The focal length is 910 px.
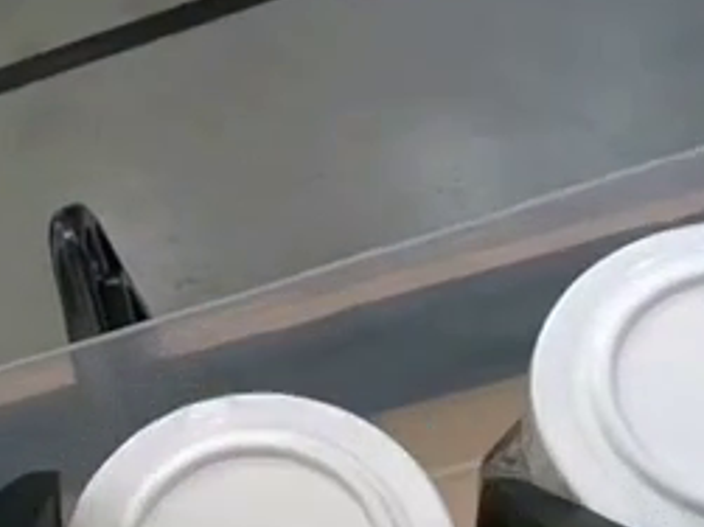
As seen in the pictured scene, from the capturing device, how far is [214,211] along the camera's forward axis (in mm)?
1401

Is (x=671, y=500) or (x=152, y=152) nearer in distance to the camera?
(x=671, y=500)

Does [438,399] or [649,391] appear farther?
[438,399]

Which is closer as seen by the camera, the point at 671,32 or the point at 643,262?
the point at 643,262

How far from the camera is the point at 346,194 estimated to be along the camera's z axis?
1.395 meters

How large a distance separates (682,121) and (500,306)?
1.277 meters

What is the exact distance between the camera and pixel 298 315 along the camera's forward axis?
0.221m

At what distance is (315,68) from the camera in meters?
1.559

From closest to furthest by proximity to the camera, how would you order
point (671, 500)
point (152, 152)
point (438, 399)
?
point (671, 500) → point (438, 399) → point (152, 152)

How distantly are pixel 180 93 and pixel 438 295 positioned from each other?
55.31 inches

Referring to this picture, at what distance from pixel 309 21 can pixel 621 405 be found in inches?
62.40

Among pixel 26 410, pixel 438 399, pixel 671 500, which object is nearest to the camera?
pixel 671 500

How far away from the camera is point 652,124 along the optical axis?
1.419 metres

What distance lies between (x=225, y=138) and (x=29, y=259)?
371 mm

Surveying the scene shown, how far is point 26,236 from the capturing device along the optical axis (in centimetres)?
141.0

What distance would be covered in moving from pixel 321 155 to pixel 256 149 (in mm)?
106

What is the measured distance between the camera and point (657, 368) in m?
0.111

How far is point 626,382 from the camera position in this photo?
0.362 feet

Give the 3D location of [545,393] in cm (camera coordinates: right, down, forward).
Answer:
(2.2, 1.5, 11.0)

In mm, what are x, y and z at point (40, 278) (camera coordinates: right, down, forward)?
(-481, 21, 1356)

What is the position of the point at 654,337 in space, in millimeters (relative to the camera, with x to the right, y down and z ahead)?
(34, 9, 113)

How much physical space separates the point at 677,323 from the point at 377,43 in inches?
59.38

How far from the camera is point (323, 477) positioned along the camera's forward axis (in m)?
0.094
